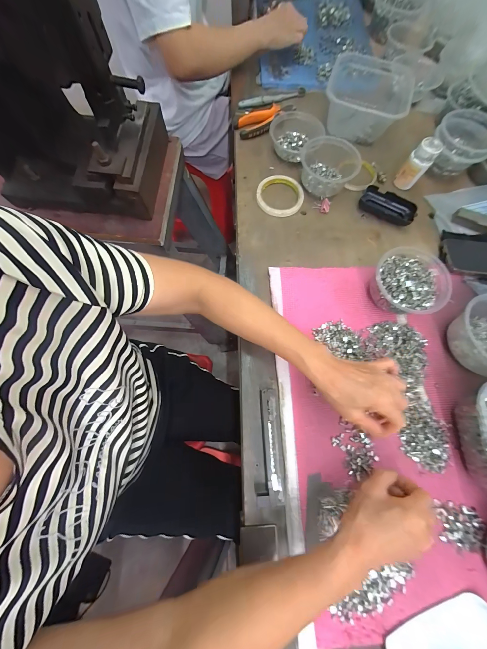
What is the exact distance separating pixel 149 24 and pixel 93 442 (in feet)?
2.676

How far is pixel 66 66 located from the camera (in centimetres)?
31.6

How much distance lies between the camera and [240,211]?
47.7 cm

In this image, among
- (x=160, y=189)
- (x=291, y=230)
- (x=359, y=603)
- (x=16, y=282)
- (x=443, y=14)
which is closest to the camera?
(x=16, y=282)

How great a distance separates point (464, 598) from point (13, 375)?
57.3 cm

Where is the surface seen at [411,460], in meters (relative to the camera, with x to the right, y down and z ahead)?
(0.251, 0.203, 0.349)

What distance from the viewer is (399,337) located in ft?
1.292

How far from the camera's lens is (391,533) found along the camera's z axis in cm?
24.4

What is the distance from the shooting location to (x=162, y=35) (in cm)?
50.0

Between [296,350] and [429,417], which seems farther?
[429,417]

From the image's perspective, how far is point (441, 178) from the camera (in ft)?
1.715

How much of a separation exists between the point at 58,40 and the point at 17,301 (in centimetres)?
37.2

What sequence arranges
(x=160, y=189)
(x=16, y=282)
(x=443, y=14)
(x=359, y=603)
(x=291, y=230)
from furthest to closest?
(x=443, y=14)
(x=160, y=189)
(x=291, y=230)
(x=359, y=603)
(x=16, y=282)

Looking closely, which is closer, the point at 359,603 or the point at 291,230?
the point at 359,603

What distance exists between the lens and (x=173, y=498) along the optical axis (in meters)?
0.472

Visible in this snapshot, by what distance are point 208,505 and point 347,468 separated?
0.981ft

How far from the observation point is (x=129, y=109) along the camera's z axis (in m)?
0.419

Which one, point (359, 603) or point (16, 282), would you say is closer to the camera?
point (16, 282)

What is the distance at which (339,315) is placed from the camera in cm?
41.3

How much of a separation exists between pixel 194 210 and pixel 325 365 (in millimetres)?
677

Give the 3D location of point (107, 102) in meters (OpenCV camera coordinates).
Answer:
(-0.222, -0.364, 0.381)

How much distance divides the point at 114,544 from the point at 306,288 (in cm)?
81.3

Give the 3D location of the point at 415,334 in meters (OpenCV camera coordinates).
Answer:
(0.291, 0.017, 0.394)
